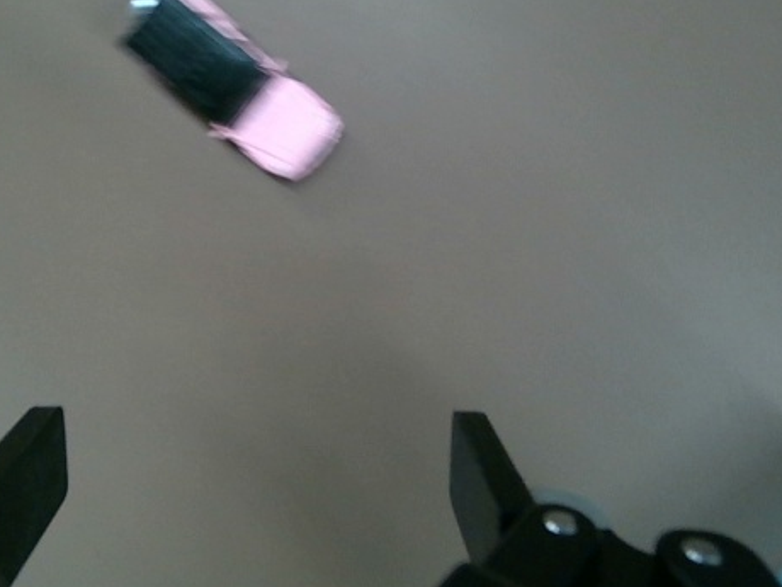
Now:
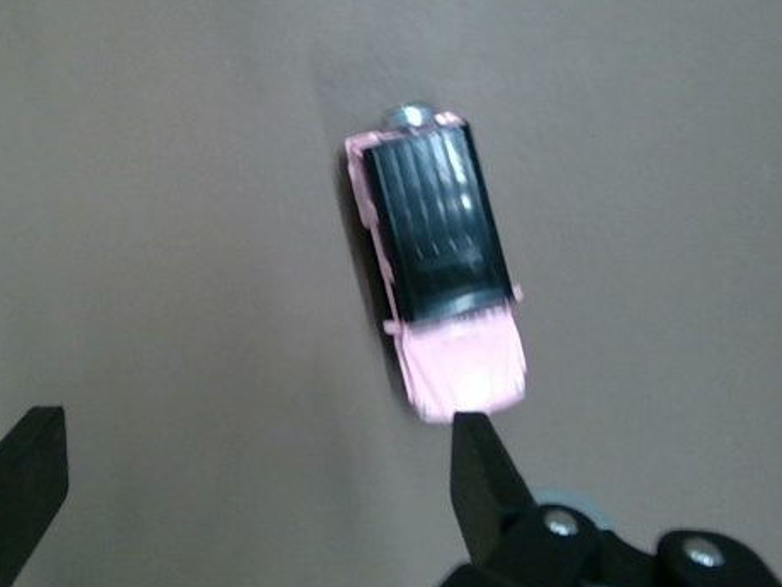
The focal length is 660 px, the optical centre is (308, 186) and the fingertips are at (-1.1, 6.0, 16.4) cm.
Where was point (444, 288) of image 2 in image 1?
[231, 90]
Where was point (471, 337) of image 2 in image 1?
[277, 107]
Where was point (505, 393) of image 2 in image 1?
[322, 128]
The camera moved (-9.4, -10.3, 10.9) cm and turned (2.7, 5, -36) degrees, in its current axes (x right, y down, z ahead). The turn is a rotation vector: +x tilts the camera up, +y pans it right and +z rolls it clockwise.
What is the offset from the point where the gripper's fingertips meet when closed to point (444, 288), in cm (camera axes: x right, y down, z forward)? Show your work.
In image 1: (231, 90)
Lens distortion: small
Without the rotation = (231, 90) rotated by (-2.7, -5, 36) degrees = (239, 74)
Disparity in y = 74 - 288 = -214 px
Pixels from centre = 74 - 186 = -112 px
Depth = (focal length × move down - pixels from centre × move ahead) / disparity = (660 × (-10.3) - (-112) × 10.9) / (-214) = (-6798 - (-1220.8)) / (-214) = -5577.2 / (-214) = 26.1 cm
Right of the camera = (x - centre x) × depth / focal length = (444 - 308) × 26.1 / 660 = 5.4 cm
Down from the camera = (y - centre y) × depth / focal length = (288 - 186) × 26.1 / 660 = 4.0 cm
Offset = (right, down, depth) - fingertips = (5.4, 4.0, 26.1) - (-1.1, 6.0, 16.4) = (6.5, -2.0, 9.7) cm
Is that point where the fingertips would close? no
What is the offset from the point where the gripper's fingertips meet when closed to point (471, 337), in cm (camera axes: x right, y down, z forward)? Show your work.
In image 1: (277, 107)
Lens distortion: small
Without the rotation = (277, 107) rotated by (-2.7, -5, 36) degrees = (266, 115)
Disparity in y = 115 - 337 = -222 px
Pixels from centre = 115 - 186 = -71 px
Depth = (focal length × move down - pixels from centre × move ahead) / disparity = (660 × (-10.3) - (-71) × 10.9) / (-222) = (-6798 - (-773.9)) / (-222) = -6024.1 / (-222) = 27.1 cm
Right of the camera = (x - centre x) × depth / focal length = (471 - 308) × 27.1 / 660 = 6.7 cm
Down from the camera = (y - centre y) × depth / focal length = (337 - 186) × 27.1 / 660 = 6.2 cm
Offset = (right, down, depth) - fingertips = (6.7, 6.2, 27.1) - (-1.1, 6.0, 16.4) = (7.8, 0.2, 10.7) cm
Is that point where the fingertips would close? no
